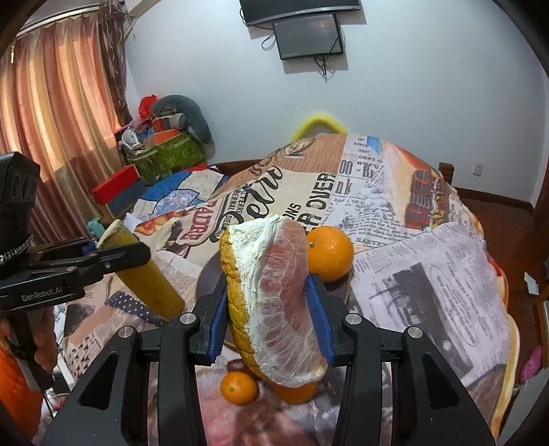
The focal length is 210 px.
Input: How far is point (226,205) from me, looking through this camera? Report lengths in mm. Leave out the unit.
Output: 437
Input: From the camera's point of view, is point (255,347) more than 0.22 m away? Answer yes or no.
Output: no
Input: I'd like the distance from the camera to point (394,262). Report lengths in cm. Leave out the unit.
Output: 25
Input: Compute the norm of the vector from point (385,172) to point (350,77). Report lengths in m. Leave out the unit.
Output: 0.98
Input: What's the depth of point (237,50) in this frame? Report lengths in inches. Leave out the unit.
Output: 43
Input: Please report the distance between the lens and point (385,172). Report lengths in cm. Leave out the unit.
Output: 46
